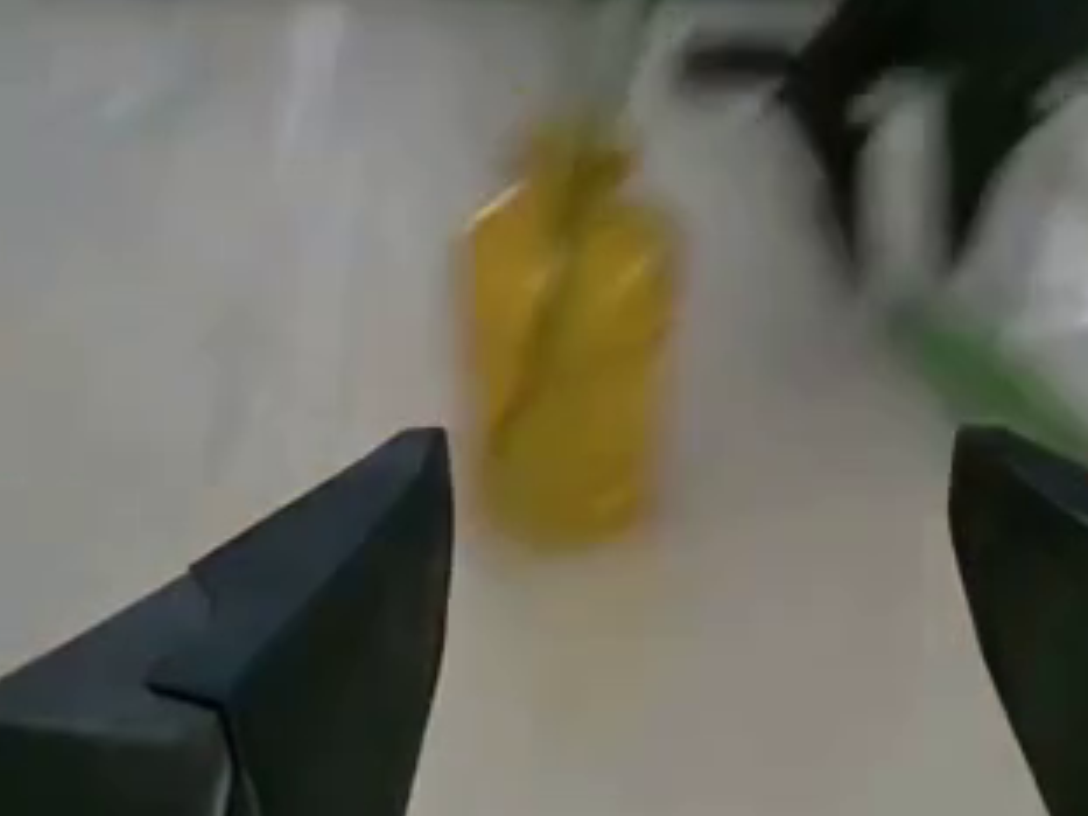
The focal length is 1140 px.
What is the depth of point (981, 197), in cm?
45.6
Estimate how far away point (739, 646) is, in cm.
34.0
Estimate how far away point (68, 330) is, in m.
0.420
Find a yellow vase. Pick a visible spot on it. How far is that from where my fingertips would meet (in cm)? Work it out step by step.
Where the fingertips would meet: at (704, 486), depth ≈ 11.0 cm
Yellow vase: at (568, 246), depth ≈ 31.1 cm
Forward = object depth − fingertip depth = 31.1 − 11.0 = 20.1 cm
Right of the fingertips ≈ -1.9 cm
Down from the fingertips ≈ -3.0 cm
Distance = √(forward² + right² + down²) = √(20.1² + (-1.9)² + (-3.0)²) = 20.4 cm
